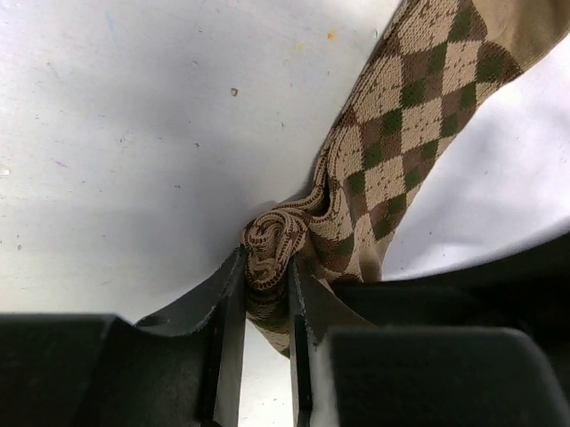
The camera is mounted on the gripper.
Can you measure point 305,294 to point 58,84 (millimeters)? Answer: 90
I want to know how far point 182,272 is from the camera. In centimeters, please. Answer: 15.0
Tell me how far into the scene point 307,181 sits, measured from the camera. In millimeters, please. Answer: 161
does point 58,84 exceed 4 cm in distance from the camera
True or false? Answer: True.
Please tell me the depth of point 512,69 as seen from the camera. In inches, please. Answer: 7.1
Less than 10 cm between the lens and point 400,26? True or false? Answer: False.
